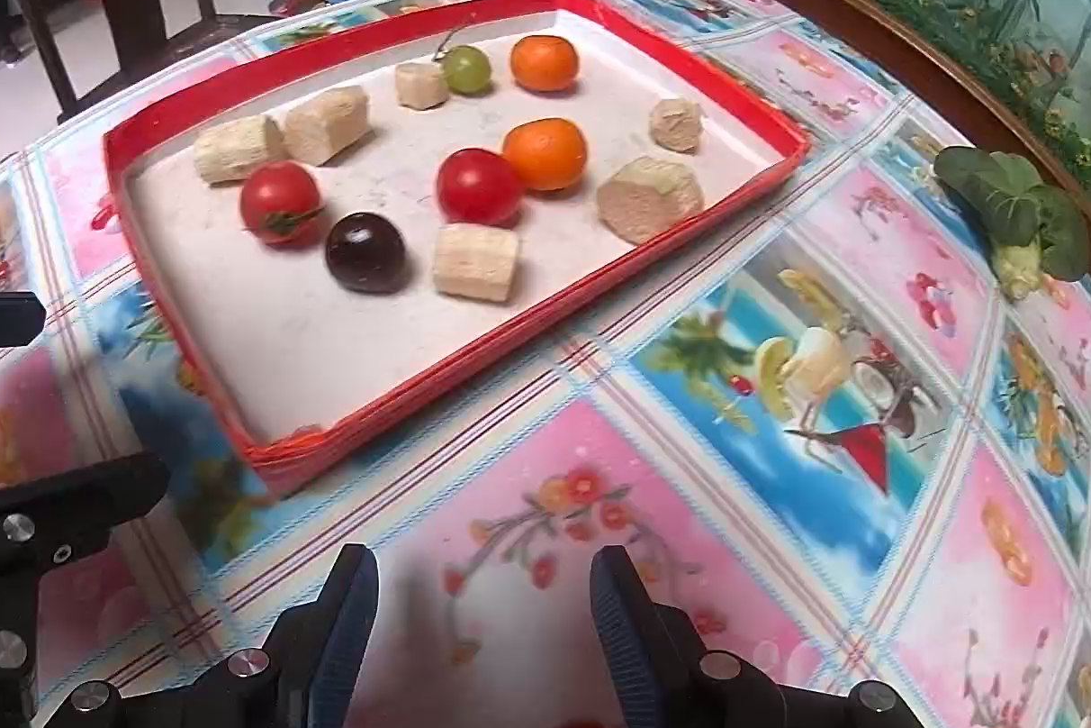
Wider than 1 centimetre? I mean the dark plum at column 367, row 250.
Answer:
yes
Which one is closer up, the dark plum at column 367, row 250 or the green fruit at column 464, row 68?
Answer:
The nearer one is the dark plum.
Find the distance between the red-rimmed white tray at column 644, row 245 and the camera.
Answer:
Somewhere near 0.167 metres.
